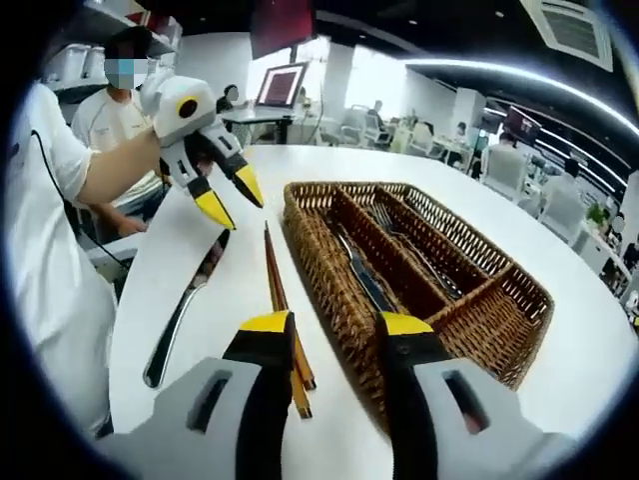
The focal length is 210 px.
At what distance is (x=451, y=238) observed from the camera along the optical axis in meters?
0.292

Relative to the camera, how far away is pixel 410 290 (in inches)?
7.53

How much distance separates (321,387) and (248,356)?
9.2 cm

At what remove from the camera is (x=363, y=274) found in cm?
22.8

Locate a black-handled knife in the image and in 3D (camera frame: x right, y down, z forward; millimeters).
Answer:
[180,305], at (-144, 76, 155)

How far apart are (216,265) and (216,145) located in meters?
0.136

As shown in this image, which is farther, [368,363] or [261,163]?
[261,163]

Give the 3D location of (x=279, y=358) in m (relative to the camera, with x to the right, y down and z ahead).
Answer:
(-0.020, 0.052, 0.070)

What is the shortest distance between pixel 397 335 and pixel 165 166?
26.4 centimetres

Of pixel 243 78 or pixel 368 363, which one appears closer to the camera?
pixel 368 363

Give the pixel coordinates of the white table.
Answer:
(589,380)

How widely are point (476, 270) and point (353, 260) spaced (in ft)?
0.485

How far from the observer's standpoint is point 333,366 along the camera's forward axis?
14.1cm

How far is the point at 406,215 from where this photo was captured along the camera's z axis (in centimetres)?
30.0

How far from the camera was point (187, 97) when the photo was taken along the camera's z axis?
0.471 feet

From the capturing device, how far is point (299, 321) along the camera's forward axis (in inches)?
6.85

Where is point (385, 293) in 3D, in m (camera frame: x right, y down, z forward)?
(0.058, 0.070, 0.209)

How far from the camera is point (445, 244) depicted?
0.240 metres

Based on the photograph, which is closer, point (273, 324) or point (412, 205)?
point (273, 324)
